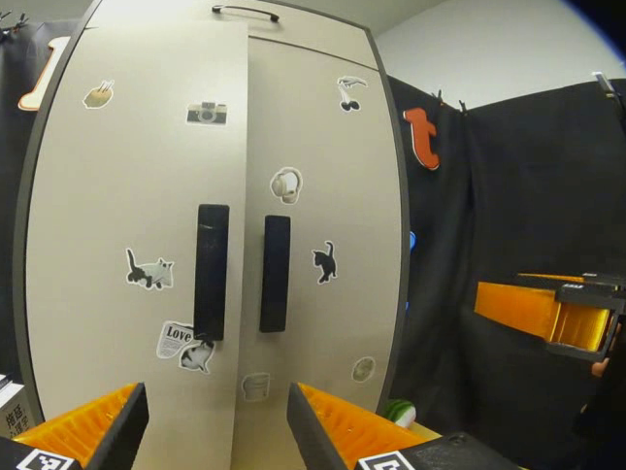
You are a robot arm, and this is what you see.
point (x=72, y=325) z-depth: 230 mm
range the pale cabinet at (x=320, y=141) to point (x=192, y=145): 176 mm
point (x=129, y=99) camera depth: 272 mm
